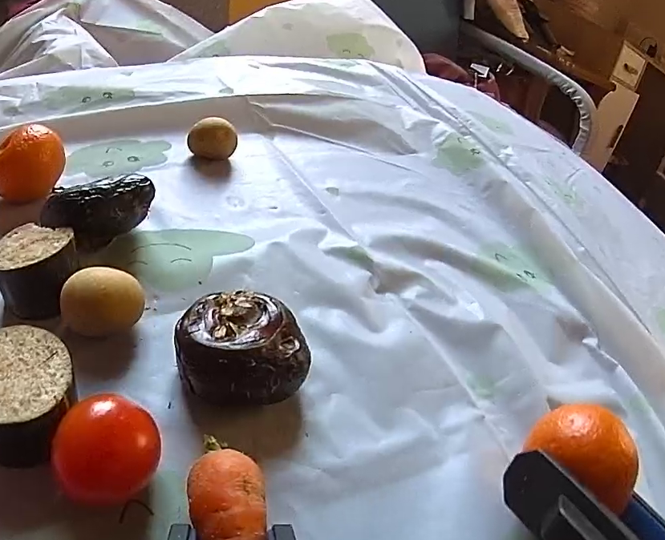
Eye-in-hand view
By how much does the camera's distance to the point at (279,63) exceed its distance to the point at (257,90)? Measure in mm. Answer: 97
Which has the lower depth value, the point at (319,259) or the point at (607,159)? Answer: point at (319,259)
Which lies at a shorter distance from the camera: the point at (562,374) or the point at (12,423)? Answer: point at (12,423)
